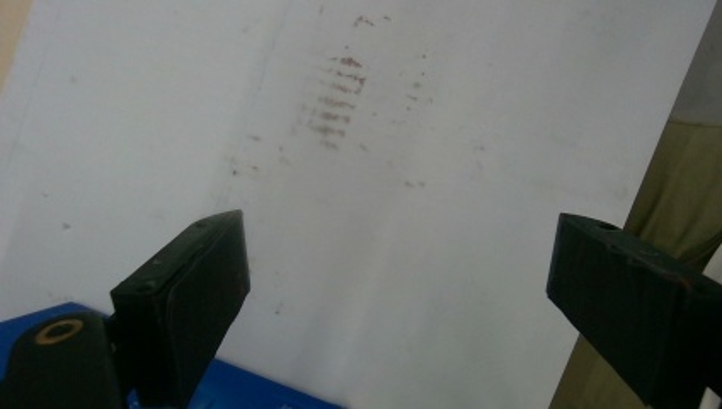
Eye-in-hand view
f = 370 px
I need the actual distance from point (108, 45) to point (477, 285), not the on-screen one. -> About 35.2 cm.
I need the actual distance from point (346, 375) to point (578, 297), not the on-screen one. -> About 23.8 cm.
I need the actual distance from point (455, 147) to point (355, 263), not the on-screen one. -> About 11.7 cm.
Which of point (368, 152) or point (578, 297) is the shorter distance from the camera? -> Point (578, 297).
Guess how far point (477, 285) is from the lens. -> About 28.1 cm.
